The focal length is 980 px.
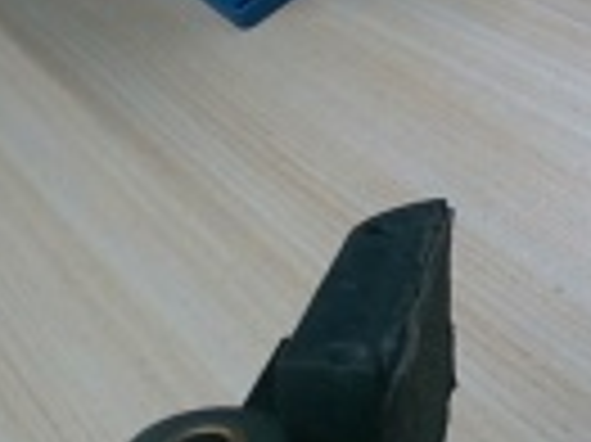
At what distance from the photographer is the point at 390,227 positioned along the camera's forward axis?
9.6 centimetres

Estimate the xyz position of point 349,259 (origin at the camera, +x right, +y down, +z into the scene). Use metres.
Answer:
(0.005, 0.003, 0.089)

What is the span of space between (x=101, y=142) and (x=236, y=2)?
50 millimetres

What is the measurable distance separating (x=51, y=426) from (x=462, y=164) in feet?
0.32

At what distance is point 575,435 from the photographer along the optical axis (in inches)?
6.30

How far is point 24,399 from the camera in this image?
0.22m

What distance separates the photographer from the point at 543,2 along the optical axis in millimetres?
232

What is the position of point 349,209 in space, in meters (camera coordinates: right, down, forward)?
(0.012, -0.002, 0.215)

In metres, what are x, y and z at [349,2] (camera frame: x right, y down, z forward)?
(0.015, -0.057, 0.262)

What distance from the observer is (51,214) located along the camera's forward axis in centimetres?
25.3

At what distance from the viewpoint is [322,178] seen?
224 mm

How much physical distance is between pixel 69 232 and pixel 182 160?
30 millimetres

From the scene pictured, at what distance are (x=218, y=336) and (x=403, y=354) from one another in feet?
0.44

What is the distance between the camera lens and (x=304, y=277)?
0.682 ft

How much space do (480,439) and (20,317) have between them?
11.2 centimetres

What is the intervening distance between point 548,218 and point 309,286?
0.05 metres

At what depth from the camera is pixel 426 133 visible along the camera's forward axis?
220 mm

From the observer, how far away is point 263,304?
20.8 cm
